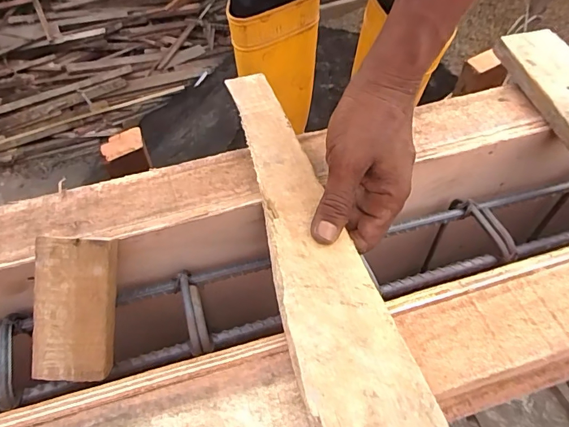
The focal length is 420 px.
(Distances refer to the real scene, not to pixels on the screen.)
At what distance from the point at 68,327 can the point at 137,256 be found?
0.081 meters

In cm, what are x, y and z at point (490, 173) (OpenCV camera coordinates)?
(20.3, -3.9, 43.6)

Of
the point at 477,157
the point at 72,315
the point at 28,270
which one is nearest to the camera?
the point at 72,315

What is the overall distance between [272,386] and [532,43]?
16.51 inches

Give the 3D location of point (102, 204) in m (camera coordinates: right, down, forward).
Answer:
(-0.153, -0.007, 0.340)

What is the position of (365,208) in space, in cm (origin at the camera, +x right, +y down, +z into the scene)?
(5.9, -0.4, 31.9)

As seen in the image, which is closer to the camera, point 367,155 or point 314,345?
point 314,345

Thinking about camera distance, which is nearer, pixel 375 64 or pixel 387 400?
pixel 387 400

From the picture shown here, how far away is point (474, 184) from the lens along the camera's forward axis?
0.443 meters

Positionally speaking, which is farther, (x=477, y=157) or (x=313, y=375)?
(x=477, y=157)

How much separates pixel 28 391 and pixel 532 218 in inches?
22.79

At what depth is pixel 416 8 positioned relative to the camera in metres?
0.269

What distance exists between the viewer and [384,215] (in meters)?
0.309

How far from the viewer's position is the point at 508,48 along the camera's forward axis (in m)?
0.446

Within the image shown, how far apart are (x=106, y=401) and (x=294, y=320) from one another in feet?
0.426

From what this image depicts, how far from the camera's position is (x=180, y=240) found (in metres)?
0.348

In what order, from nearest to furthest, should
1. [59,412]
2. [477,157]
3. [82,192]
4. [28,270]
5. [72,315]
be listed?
[59,412]
[72,315]
[28,270]
[82,192]
[477,157]

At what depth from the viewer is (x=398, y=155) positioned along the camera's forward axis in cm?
29.4

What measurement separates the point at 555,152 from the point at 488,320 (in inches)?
9.20

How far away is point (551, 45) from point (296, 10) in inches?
10.48

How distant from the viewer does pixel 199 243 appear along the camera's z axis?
1.172 ft

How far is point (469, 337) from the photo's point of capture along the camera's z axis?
11.43 inches

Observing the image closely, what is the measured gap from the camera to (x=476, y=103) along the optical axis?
42.7 centimetres
